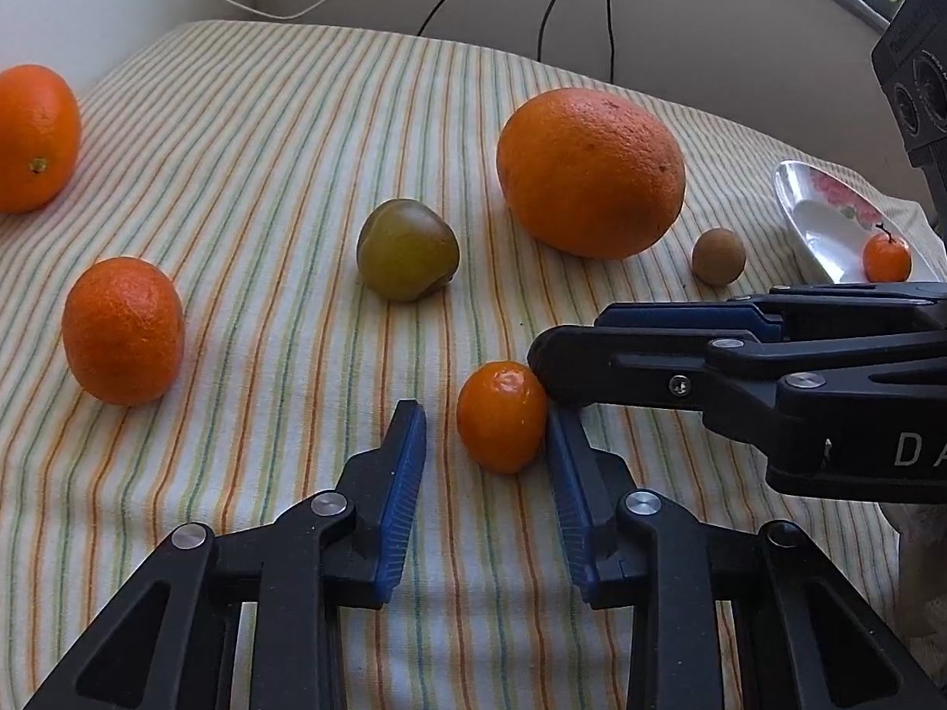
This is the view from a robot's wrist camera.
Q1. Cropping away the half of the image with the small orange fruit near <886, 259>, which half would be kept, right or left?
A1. left

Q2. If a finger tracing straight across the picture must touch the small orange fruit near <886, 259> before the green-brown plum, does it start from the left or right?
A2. right

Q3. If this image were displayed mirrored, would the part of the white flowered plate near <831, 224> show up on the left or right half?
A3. left

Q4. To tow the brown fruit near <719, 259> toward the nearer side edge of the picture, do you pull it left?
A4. no

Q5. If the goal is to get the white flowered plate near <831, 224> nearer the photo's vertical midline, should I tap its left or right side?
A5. right

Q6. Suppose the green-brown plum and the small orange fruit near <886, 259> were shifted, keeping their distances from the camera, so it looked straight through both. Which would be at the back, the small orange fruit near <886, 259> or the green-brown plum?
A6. the small orange fruit

